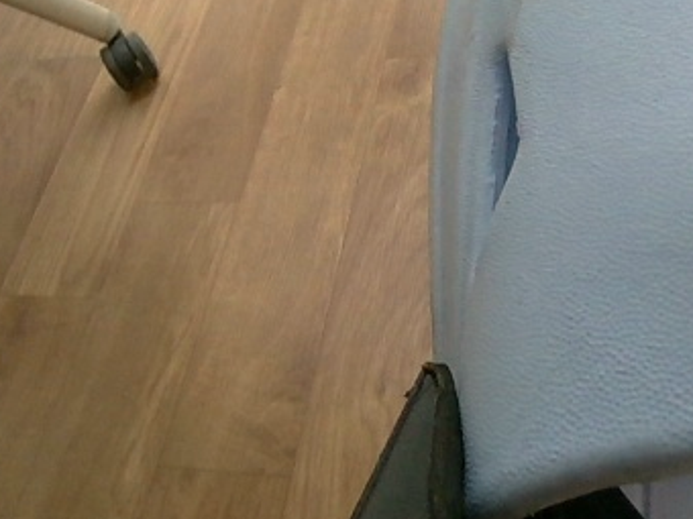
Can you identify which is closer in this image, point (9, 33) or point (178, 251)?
point (178, 251)

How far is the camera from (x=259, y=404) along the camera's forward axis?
630 millimetres

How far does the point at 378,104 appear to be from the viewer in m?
0.750

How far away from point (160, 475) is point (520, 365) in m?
0.594

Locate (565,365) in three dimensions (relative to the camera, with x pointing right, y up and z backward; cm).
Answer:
(1.8, -0.9, -6.8)

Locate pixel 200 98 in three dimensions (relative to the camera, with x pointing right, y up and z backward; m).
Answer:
(-0.147, 0.164, -0.828)

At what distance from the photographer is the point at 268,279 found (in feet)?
2.258

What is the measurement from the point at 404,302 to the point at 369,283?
0.035 meters

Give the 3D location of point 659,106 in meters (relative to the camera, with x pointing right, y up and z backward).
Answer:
(0.028, 0.014, -0.071)

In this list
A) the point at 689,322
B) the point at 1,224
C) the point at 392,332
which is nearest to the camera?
the point at 689,322

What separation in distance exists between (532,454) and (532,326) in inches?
0.44

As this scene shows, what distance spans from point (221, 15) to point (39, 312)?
37.1 cm

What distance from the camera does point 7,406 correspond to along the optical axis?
70.6cm

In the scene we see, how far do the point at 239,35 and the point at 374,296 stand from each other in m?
0.368

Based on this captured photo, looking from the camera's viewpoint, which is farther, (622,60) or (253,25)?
(253,25)

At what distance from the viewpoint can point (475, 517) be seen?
0.070 meters

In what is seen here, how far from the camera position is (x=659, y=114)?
0.232 feet

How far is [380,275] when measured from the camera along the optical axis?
2.153 feet

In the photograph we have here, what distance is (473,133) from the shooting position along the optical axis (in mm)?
91

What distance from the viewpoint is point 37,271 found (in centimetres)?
77.4

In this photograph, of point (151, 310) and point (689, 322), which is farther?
point (151, 310)

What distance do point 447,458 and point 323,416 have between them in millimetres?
544

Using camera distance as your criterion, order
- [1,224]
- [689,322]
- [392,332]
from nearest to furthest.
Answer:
[689,322], [392,332], [1,224]
